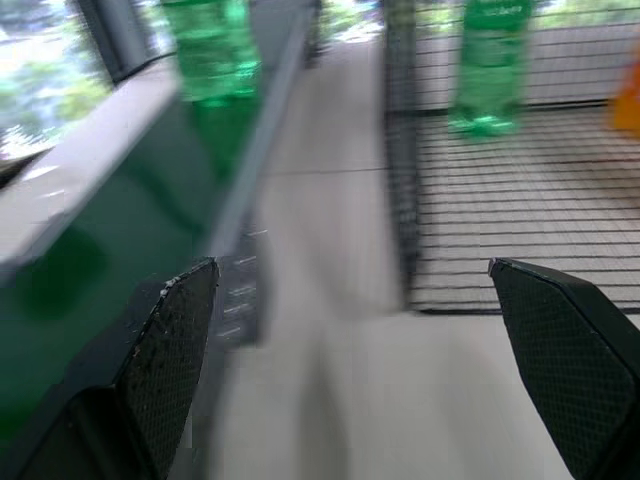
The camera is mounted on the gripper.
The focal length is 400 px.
Question: How far is the bottle at (210,50) from me, looking through this camera? [meters] Just the number.
Answer: 0.29

Question: what is distance of pixel (304,172) to the camera
[meters] Just the number.
Answer: 0.35

Question: I want the one farther from the camera, pixel (534,151) or pixel (345,388).
Answer: pixel (534,151)

Question: Determine the additional camera distance of pixel (346,76) over pixel (386,396). [meters] Just the number.
Answer: 0.33

Question: Pixel (298,344) is how far from the camera? [meters] Just the number.
Answer: 0.21

Question: How far away does pixel (444,227) sit from the point where this was shot? [meters] Just the number.
Answer: 0.28

Question: Could you tell me how far apart pixel (345,388) and the bottle at (210,50) really are? [meters] Just the number.
Answer: 0.26

